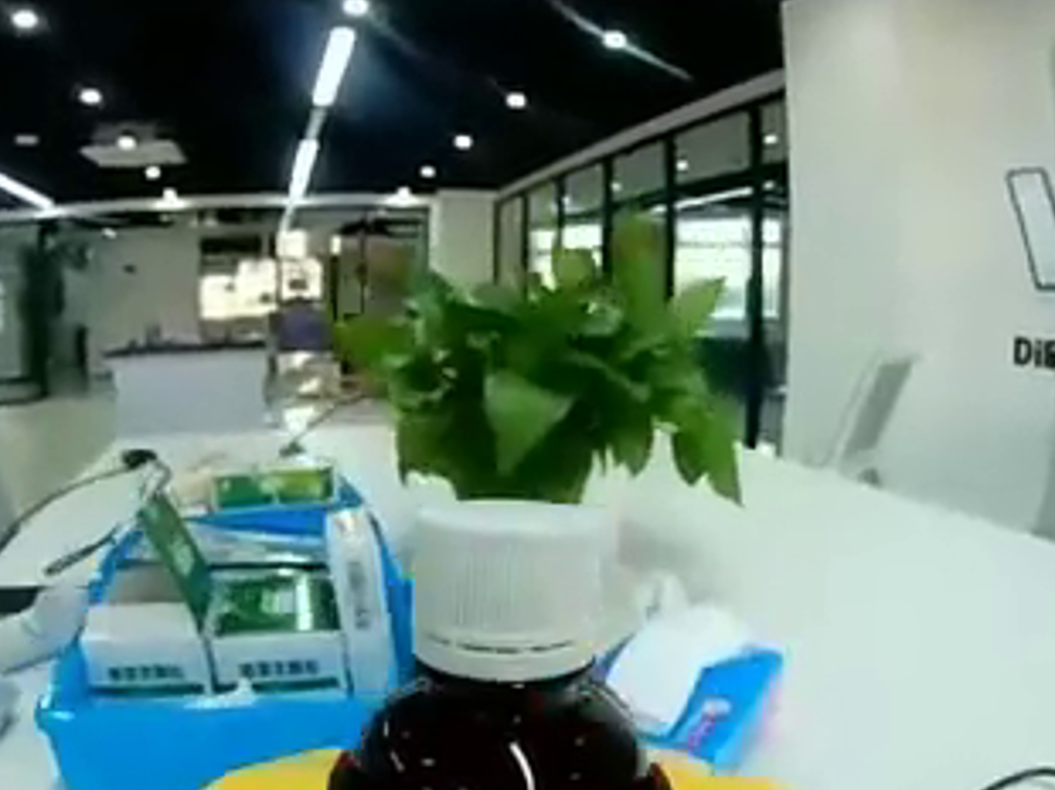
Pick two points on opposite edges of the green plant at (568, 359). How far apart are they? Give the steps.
True span ≈ 30.9 cm
Opposite edges: (348, 359), (695, 359)
Span in the image = 695 - 348 = 347 px
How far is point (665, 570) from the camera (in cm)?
70.2
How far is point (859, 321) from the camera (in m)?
2.72
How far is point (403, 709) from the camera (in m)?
0.10
